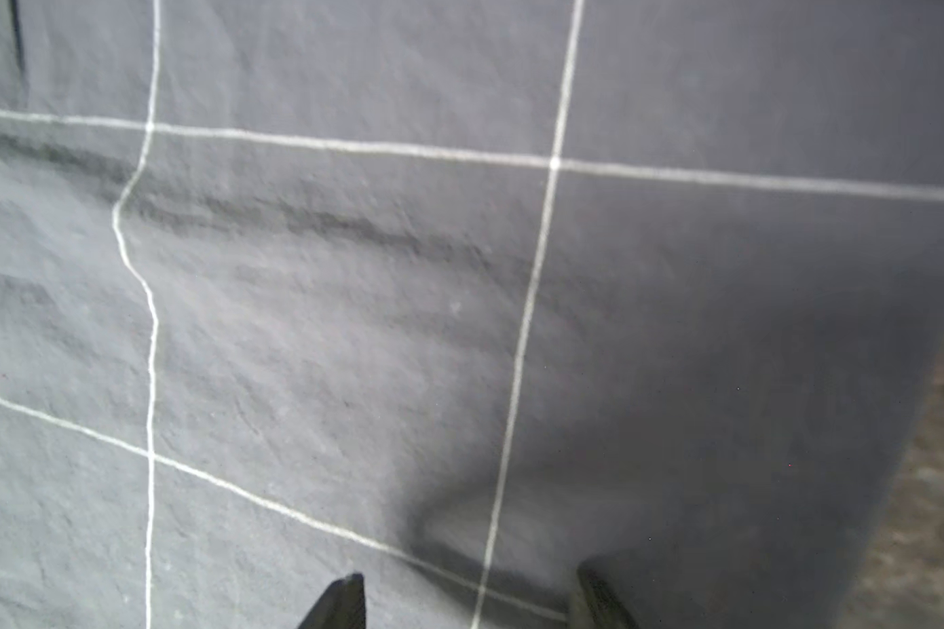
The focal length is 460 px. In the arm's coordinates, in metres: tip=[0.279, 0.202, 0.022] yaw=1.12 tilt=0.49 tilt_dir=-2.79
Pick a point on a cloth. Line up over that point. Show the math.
Cloth: pixel (464, 238)
Spot straight below the gripper: (483, 556)
Gap right in the image ~ -0.003 m
Gap up in the image ~ 0.068 m
Image right, in the arm's axes = (cos(yaw), sin(yaw)) = (cos(1.12), sin(1.12)) = (0.436, 0.900)
Image up, in the arm's axes = (-sin(yaw), cos(yaw)) = (-0.900, 0.436)
Move = gap right * image right + gap up * image up = -0.003 * (0.436, 0.900) + 0.068 * (-0.900, 0.436) = (-0.063, 0.027) m
Goal = tip + move = (0.279, 0.202) + (-0.063, 0.027) = (0.216, 0.229) m
Length of the move = sqrt((-0.063)**2 + 0.027**2) = 0.069 m
Already lined up (within 0.02 m)? 0.069 >= 0.02, so no
